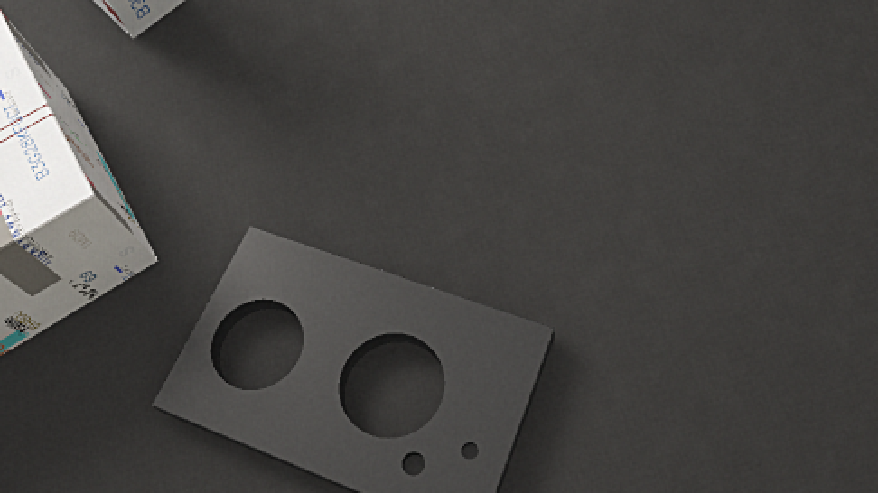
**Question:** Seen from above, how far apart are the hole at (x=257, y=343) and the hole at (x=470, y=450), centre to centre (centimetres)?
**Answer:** 12.0 cm

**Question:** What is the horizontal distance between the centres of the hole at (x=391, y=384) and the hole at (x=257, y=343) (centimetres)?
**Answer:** 7.3 cm

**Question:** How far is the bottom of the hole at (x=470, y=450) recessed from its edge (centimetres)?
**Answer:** 0.4 cm

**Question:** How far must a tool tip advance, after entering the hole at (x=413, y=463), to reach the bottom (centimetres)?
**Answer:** 0.7 cm

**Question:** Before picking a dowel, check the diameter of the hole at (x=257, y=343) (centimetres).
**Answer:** 4.8 cm

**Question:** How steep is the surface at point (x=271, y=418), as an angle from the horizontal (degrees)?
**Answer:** 0 deg

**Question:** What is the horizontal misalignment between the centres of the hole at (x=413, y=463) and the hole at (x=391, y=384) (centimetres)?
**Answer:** 3.9 cm

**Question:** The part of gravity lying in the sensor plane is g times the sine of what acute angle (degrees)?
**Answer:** 26 deg

